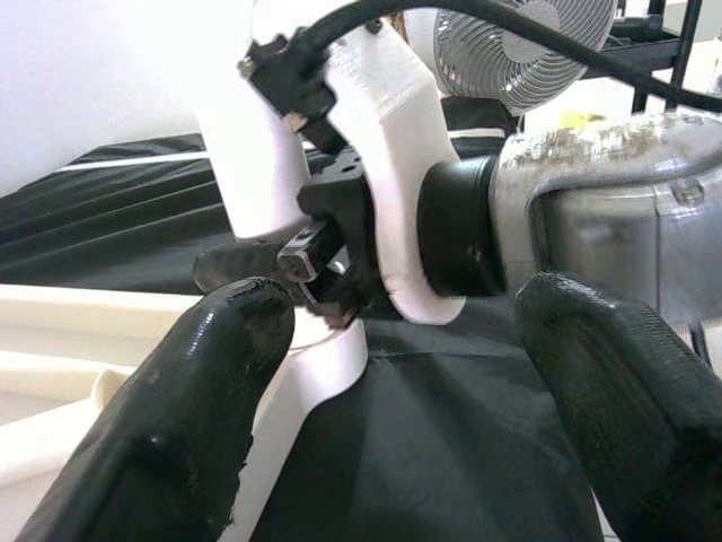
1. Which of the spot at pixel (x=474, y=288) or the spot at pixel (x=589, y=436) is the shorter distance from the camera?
The spot at pixel (x=589, y=436)
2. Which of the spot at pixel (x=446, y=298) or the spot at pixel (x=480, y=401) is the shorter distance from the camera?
The spot at pixel (x=446, y=298)
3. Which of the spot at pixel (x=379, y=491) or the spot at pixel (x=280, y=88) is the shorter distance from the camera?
The spot at pixel (x=280, y=88)
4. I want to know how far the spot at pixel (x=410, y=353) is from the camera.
~28.6 cm
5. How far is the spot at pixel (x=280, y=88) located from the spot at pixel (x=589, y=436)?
~10.9 cm
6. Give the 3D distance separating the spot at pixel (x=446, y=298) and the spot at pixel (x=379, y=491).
~11.6 cm
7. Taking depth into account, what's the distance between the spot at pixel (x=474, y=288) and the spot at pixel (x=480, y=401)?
~12.9 cm
